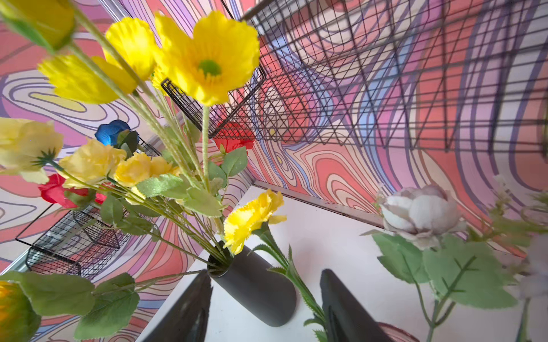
If the camera image were accidentally flipped horizontally twice, which side of the gripper would the yellow marigold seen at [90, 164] be on, left or right? left
If the yellow marigold were nudged slightly to the left in the image, would the gap between it and the frilly yellow flower seen at [244, 220] in the photo shrink? no
